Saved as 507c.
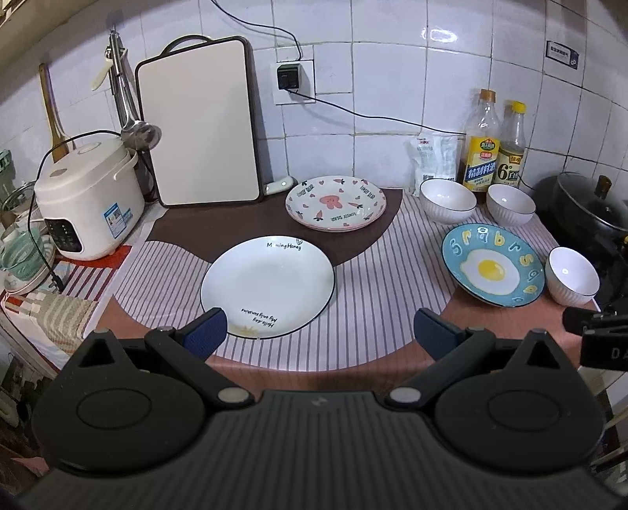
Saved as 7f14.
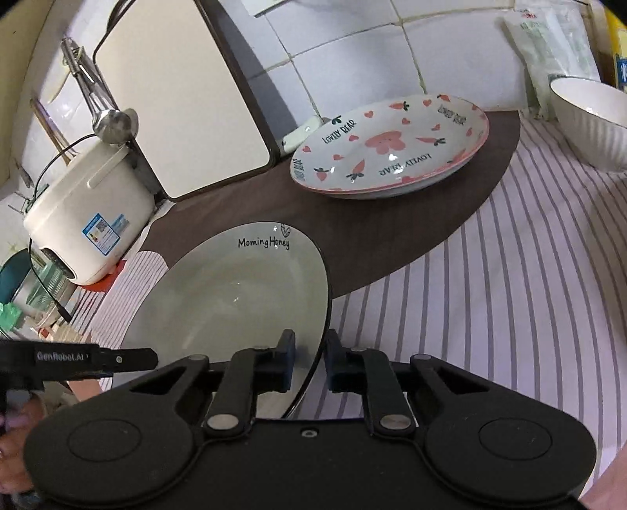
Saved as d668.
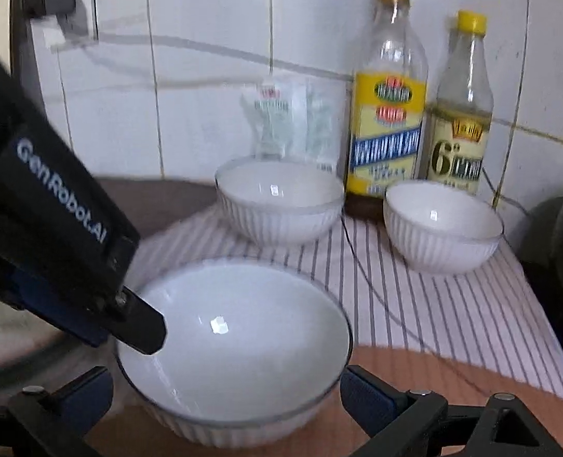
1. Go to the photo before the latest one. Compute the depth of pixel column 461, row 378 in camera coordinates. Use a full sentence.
The camera sees pixel column 461, row 378 at a depth of 2.9 inches.
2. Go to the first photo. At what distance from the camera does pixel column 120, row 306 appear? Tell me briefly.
The depth at pixel column 120, row 306 is 16.8 inches.
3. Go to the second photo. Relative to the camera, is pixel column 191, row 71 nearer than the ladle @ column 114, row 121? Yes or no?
Yes.
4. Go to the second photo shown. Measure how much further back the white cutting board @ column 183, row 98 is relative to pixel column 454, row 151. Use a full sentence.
The white cutting board @ column 183, row 98 sits deeper in the scene than pixel column 454, row 151, by 4.3 inches.
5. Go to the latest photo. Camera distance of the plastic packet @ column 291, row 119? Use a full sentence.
The distance from the camera to the plastic packet @ column 291, row 119 is 16.8 inches.
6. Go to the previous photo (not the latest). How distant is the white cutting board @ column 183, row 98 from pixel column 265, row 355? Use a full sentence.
The Euclidean distance from pixel column 265, row 355 to the white cutting board @ column 183, row 98 measures 15.9 inches.
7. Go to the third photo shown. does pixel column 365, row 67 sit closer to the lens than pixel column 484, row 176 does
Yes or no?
Yes.
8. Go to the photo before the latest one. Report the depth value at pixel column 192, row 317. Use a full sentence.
Relative to the camera, pixel column 192, row 317 sits at a depth of 8.6 inches.
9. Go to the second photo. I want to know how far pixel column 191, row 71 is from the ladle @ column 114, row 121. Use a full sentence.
In the real scene, pixel column 191, row 71 and the ladle @ column 114, row 121 are separated by 7.6 inches, point to point.
